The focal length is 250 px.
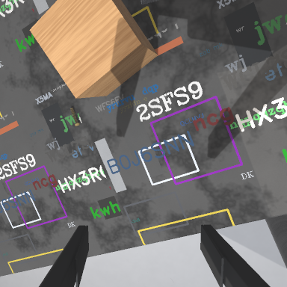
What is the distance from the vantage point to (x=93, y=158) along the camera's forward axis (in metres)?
0.238

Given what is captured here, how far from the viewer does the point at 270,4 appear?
0.181 meters

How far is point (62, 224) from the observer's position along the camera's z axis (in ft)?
0.865

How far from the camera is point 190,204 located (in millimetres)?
225

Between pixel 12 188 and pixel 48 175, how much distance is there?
52mm

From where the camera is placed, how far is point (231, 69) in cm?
19.5

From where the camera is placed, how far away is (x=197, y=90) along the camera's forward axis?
204 mm

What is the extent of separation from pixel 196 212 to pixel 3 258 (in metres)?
0.241

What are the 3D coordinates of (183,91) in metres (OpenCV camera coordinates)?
(0.032, -0.042, 0.206)

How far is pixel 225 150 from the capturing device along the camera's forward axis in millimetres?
208

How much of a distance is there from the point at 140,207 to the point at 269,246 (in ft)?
3.620

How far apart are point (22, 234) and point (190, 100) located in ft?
0.779

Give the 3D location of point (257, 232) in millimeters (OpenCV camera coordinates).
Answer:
(489, 382, 1118)

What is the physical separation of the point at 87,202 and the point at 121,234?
46mm

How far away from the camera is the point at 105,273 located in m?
1.363

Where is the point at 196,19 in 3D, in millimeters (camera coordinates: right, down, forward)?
(40, -93, 193)

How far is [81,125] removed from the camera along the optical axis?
234 mm
